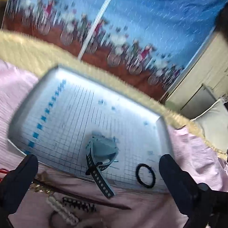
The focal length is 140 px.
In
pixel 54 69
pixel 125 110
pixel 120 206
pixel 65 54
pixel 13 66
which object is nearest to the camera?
pixel 120 206

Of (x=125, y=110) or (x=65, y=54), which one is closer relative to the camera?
(x=125, y=110)

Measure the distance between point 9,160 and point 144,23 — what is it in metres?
0.98

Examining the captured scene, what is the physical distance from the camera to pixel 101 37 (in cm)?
85.5

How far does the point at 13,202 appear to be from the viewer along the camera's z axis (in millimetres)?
54

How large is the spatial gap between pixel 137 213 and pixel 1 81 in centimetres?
36.6

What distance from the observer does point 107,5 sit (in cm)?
71.8

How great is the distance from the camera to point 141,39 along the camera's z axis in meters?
0.86

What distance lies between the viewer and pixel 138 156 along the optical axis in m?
0.32

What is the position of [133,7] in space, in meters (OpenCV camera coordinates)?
(0.143, -0.673, 0.728)

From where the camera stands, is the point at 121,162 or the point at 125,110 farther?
the point at 125,110

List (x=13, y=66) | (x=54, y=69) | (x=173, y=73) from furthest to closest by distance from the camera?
1. (x=173, y=73)
2. (x=54, y=69)
3. (x=13, y=66)

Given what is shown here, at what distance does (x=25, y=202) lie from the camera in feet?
0.45

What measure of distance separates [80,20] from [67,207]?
3.180 ft

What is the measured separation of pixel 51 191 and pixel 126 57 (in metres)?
0.94

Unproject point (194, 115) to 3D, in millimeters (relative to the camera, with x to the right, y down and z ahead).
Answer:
(722, 10, 1152)

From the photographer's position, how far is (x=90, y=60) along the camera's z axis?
977 millimetres

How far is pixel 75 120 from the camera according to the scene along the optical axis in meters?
0.29

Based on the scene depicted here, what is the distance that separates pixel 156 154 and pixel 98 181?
216 millimetres

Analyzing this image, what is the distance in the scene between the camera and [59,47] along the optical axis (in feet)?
2.95

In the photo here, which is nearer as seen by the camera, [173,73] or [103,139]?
[103,139]

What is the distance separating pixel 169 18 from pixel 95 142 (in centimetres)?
94.9

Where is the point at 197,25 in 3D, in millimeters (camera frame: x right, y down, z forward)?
(621, -627, 761)
